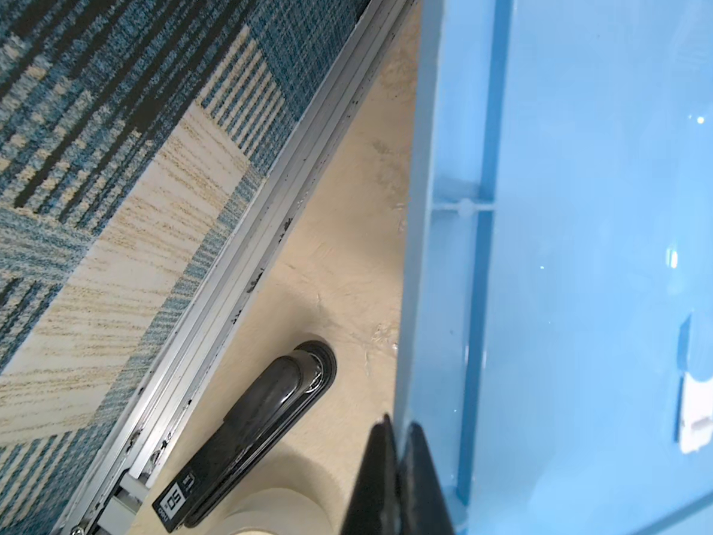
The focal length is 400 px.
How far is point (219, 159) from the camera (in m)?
0.355
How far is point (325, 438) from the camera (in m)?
0.322
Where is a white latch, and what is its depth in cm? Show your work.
Pixel: (699, 393)
Endpoints: (695, 450), (699, 381)
Size in pixels = √((699 - 695)² + (450 - 381)²) = 69 px
Physical size ≈ 2.7 cm
Distance from the camera = focal length · physical size / size in pixels = 400 · 2.7 / 69 = 15.7 cm
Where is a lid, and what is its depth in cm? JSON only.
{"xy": [667, 151], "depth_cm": 12.8}
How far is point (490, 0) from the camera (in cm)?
9.1
